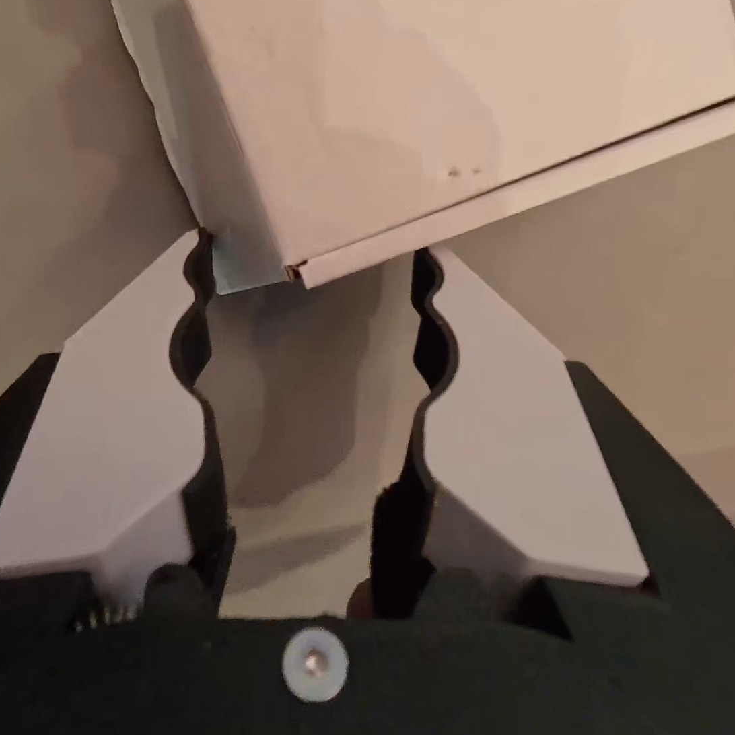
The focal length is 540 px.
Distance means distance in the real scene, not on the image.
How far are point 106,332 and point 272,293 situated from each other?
0.247ft

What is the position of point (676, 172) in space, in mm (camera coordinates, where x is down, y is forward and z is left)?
(-62, 173, -95)

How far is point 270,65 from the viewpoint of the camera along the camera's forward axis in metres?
0.101

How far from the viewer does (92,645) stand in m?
0.053

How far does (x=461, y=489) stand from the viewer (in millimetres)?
75

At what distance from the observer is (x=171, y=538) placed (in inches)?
2.76

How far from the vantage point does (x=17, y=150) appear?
5.61 inches

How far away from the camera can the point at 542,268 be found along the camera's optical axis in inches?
6.87

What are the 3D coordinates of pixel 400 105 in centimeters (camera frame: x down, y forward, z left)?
(-5.4, 10.6, -0.6)

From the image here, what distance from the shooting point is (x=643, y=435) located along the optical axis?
0.279 feet

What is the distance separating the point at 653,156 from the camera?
0.116 m

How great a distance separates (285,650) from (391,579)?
14.2 centimetres

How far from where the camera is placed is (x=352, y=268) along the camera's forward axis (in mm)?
112

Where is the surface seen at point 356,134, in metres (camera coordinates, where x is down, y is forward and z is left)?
(-0.048, 0.106, 0.003)
